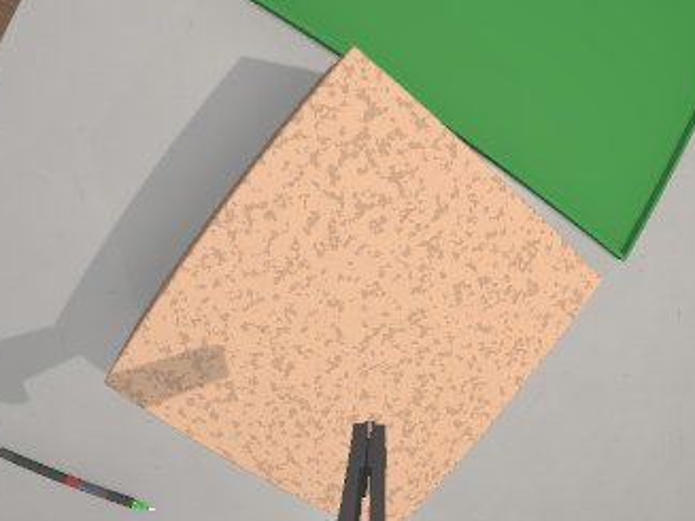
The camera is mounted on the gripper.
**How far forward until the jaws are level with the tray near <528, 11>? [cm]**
23.4 cm

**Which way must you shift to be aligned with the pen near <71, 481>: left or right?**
Left

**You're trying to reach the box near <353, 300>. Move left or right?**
Left

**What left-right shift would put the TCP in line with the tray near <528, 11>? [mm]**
Right 90 mm

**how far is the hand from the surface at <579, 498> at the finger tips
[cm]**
35.9 cm

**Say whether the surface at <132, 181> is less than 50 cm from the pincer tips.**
Yes

